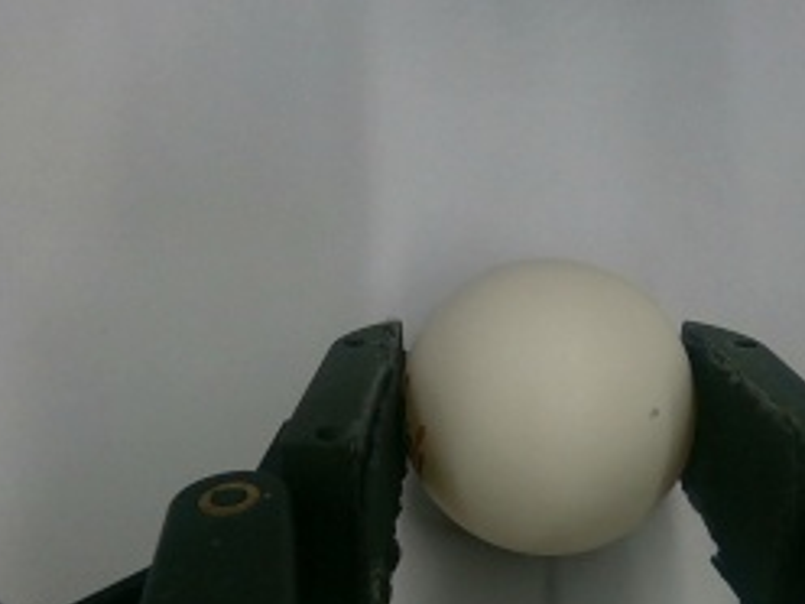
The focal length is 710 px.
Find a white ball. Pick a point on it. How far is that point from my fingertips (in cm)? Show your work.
Where the fingertips would meet: at (540, 381), depth ≈ 11.4 cm
White ball: at (550, 368), depth ≈ 7.7 cm
Forward = object depth - fingertip depth = 7.7 - 11.4 = -3.7 cm
Right of the fingertips ≈ -0.2 cm
Down from the fingertips ≈ -0.4 cm
Distance = √(forward² + right² + down²) = √((-3.7)² + (-0.2)² + (-0.4)²) = 3.7 cm
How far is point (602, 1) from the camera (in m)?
0.133
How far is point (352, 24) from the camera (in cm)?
13.4
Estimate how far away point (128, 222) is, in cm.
12.9
